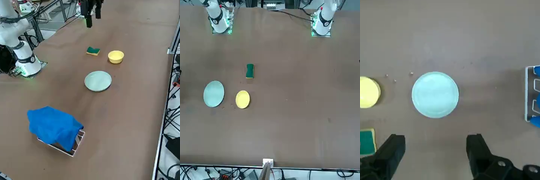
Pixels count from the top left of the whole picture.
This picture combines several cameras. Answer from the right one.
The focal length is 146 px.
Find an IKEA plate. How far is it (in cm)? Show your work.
Pixel: (435, 94)
Endpoints: (411, 95), (458, 95)
Span in the image = 458 - 411 = 47 px
Actual span ≈ 18.5 cm
Distance = focal length × actual span / span in the image = 146 × 18.5 / 47 = 57.5 cm
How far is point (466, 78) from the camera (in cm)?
57.8
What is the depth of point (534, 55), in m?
0.56
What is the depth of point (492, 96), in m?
0.59
